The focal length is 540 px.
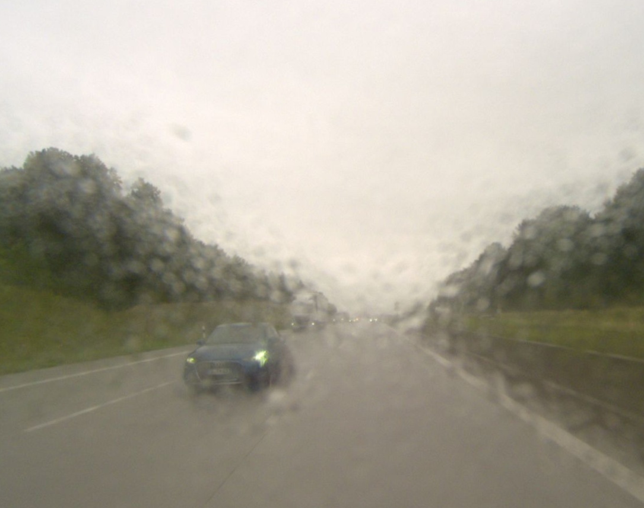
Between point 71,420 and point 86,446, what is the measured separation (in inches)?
94.5

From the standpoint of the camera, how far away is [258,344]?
1327 centimetres

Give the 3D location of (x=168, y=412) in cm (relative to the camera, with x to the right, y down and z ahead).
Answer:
(-275, 294, 990)

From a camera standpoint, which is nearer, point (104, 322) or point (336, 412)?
point (336, 412)

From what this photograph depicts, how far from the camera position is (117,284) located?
70.2 m

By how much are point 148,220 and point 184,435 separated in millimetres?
77408

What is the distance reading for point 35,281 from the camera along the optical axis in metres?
40.8

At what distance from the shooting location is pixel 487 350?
533 inches

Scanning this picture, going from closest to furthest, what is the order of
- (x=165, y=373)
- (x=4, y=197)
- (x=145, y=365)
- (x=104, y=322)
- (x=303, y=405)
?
(x=303, y=405)
(x=165, y=373)
(x=145, y=365)
(x=104, y=322)
(x=4, y=197)

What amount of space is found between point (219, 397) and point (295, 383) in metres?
2.41

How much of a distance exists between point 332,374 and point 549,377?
7190 millimetres

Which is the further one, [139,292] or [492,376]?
[139,292]

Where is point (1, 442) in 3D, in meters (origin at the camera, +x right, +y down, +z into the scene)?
(-4.55, 2.75, 7.95)

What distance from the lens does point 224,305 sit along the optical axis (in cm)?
7981

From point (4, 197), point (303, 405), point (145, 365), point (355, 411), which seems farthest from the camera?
point (4, 197)

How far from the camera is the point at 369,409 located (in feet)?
29.6

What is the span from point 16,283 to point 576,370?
4116cm

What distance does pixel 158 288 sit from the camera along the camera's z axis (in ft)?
241

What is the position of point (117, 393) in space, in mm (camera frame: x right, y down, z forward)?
(-4681, 3305, 12785)

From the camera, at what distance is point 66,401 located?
11898 mm

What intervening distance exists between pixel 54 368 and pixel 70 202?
54275 mm

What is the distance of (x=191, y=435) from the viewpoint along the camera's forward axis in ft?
25.3

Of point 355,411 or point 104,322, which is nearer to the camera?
point 355,411
